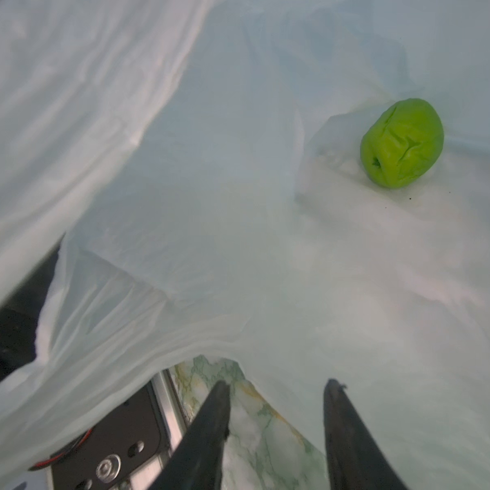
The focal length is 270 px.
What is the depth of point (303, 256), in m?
0.261
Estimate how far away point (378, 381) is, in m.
0.202
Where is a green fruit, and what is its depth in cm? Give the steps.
Position in the image: (401, 147)
Opposite edges: (378, 119), (428, 169)
Size in pixels = √((428 − 378)² + (169 − 119)²) = 71 px
Real size ≈ 6.5 cm
Distance from the camera = focal length × real size / size in pixels = 270 × 6.5 / 71 = 24.7 cm
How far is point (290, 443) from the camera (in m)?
0.189
